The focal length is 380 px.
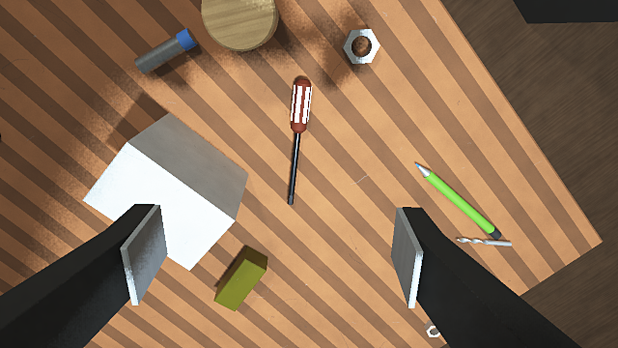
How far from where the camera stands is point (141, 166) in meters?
0.248

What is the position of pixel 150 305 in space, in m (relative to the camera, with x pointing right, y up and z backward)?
(-0.167, -0.139, -0.400)

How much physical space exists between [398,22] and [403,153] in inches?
4.44

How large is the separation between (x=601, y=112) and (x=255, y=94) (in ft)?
3.637

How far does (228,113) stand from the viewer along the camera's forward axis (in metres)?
0.332

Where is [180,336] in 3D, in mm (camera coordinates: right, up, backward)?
(-141, -178, -417)

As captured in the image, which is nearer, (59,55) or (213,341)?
(59,55)

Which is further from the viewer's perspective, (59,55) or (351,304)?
(351,304)

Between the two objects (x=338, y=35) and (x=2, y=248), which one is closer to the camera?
(x=338, y=35)

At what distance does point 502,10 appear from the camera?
3.065 ft

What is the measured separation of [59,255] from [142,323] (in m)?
0.109

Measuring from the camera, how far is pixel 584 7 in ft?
2.397

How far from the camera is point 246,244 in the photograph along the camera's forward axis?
0.379 m

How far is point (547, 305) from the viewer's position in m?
1.271

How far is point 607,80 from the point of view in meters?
1.008

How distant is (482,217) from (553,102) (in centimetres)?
84.8

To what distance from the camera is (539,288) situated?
1244 millimetres
